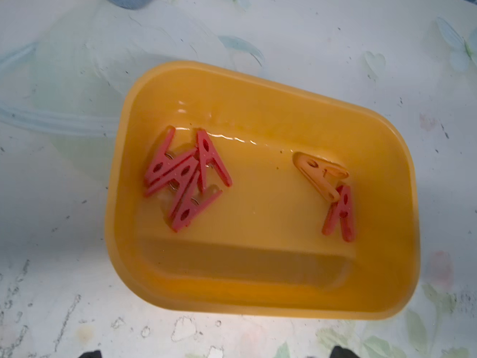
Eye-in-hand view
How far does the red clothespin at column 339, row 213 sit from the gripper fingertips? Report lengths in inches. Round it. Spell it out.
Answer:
nine inches
